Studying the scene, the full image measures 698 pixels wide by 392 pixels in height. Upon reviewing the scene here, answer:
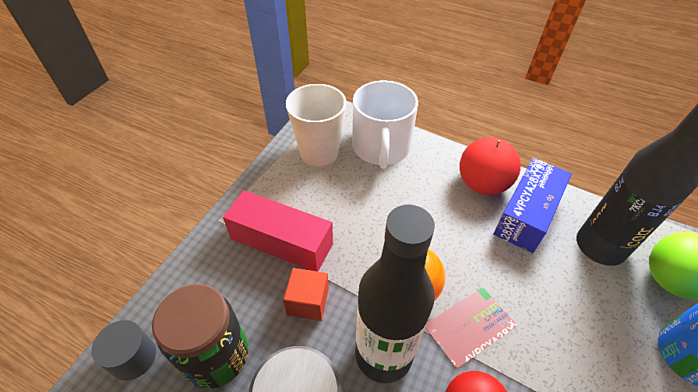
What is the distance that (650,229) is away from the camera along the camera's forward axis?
454mm

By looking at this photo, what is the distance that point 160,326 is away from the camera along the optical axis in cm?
36.0

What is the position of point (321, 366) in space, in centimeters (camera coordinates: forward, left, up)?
(40.3, 2.6, -16.0)

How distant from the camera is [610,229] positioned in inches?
18.71

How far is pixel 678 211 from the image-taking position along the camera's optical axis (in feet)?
5.72

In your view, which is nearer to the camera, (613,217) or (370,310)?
(370,310)

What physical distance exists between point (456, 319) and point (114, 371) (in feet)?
1.14

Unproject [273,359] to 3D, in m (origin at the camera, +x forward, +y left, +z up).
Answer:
(0.406, 0.072, -0.155)

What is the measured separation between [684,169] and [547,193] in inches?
5.79

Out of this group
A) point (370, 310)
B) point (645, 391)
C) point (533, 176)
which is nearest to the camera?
point (370, 310)

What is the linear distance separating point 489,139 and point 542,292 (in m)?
0.20

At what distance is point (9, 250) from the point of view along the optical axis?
1604 millimetres

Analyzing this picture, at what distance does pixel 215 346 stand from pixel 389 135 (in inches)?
12.77

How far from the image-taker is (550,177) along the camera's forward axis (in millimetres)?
540

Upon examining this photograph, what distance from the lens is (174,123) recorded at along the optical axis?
206.1 centimetres

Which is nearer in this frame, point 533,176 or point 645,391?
point 645,391

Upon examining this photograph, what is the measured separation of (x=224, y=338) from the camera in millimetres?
372

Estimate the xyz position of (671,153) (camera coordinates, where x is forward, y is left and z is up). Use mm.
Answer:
(396, -297, 39)

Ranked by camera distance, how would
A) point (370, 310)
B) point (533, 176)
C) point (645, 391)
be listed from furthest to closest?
point (533, 176) > point (645, 391) > point (370, 310)

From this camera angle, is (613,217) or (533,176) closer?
(613,217)

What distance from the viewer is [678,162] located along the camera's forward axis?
15.50 inches

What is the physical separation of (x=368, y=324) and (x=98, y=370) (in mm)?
293

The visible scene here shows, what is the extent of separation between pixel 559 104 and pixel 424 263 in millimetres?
2202
